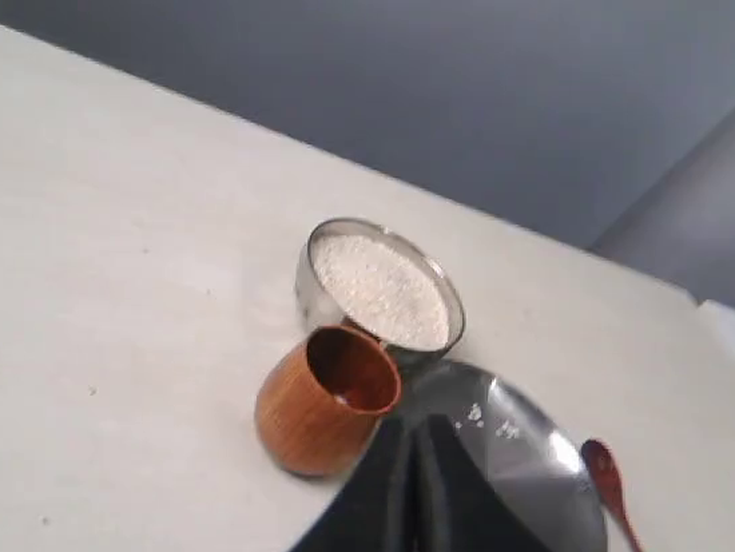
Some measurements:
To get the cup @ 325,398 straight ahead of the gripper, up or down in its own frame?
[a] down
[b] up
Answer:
a
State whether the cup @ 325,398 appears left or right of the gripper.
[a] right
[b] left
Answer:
b
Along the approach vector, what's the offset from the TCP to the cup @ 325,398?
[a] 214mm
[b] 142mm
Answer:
a
